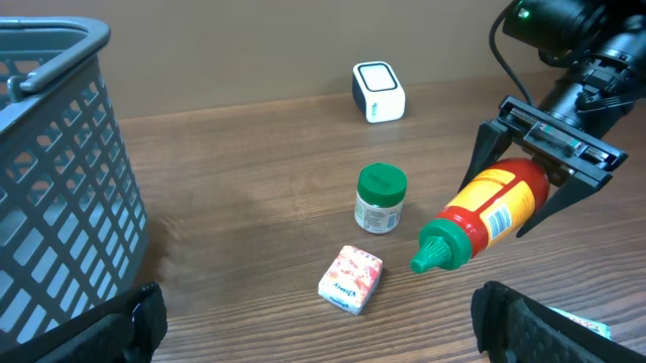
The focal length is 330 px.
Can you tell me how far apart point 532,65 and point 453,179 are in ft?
1.886

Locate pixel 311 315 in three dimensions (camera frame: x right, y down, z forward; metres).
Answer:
(-0.016, 0.158, 0.390)

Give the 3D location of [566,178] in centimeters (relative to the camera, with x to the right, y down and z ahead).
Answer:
(20.5, -0.3, 27.5)

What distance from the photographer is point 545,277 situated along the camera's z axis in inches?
16.79

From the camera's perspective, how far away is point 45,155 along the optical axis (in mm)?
243

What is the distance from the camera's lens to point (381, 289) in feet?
1.357

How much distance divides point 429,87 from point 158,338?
854mm

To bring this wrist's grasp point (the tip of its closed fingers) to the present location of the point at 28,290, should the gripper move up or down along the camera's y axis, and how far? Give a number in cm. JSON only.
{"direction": "down", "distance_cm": 4.3}

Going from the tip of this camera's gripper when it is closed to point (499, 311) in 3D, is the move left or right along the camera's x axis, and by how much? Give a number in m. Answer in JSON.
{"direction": "right", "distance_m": 0.048}

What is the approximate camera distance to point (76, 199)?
282mm

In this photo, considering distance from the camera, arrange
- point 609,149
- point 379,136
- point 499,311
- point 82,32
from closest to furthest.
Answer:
point 499,311 → point 609,149 → point 82,32 → point 379,136

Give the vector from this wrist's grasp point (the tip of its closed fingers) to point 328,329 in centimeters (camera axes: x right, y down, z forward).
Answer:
(0.6, 13.6, 28.2)

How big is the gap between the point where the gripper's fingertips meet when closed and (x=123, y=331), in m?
0.050

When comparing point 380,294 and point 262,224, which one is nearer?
point 380,294

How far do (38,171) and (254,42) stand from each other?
540 mm

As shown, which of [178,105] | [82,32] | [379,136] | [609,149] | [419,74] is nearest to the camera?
[609,149]

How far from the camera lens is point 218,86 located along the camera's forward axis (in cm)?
73.1

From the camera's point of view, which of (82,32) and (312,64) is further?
(312,64)

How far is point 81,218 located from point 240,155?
347 mm

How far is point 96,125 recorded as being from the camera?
0.314 metres

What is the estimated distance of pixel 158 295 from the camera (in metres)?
0.095

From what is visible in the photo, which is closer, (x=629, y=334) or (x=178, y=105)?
(x=629, y=334)

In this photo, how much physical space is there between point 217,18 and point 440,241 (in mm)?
615

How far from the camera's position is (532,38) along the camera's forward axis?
299 mm

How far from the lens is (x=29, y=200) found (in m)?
0.228

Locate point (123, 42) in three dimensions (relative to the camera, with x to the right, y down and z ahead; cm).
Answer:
(-39.2, -27.3, 63.1)

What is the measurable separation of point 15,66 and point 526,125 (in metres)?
0.526
